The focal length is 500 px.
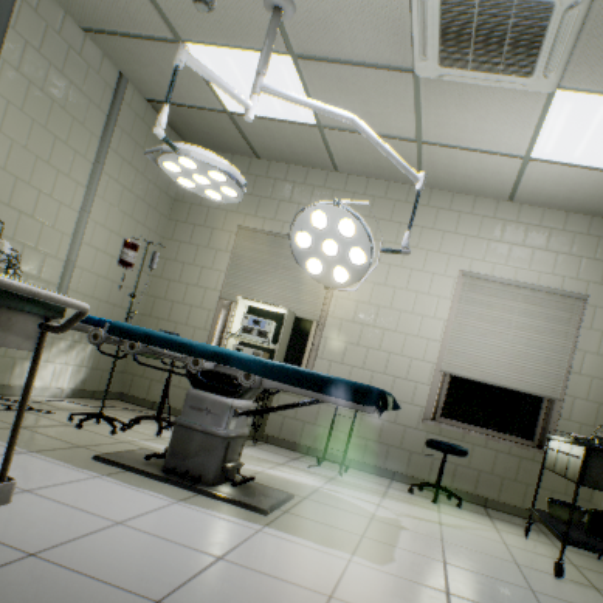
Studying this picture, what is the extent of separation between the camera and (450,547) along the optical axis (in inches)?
119

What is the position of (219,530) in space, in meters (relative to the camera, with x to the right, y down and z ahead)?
(-0.40, 1.15, 2.37)

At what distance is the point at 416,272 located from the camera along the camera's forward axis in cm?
563

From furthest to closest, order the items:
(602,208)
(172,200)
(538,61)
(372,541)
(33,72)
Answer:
(172,200) > (602,208) > (33,72) > (538,61) > (372,541)

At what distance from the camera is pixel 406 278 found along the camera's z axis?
18.5 ft

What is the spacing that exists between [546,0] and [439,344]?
3279 millimetres

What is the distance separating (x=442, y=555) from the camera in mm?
2803

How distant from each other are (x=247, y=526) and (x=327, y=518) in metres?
0.72

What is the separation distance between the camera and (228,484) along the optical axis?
125 inches

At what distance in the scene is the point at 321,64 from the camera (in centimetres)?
423

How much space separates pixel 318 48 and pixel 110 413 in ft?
12.6

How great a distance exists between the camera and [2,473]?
4.90 feet

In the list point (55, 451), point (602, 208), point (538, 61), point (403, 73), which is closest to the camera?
point (55, 451)

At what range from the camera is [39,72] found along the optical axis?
452cm

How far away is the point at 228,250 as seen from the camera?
628 centimetres

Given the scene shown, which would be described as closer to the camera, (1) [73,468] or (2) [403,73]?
(1) [73,468]

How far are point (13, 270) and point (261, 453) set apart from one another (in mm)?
2750

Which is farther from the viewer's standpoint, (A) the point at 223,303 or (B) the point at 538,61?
(A) the point at 223,303

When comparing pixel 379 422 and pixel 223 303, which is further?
pixel 223 303

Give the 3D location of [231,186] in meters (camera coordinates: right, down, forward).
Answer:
(-0.47, -0.76, 3.62)

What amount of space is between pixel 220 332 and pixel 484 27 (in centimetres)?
416

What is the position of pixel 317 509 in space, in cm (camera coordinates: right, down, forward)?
(11, 142, 321)

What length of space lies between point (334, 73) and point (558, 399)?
3.77 meters
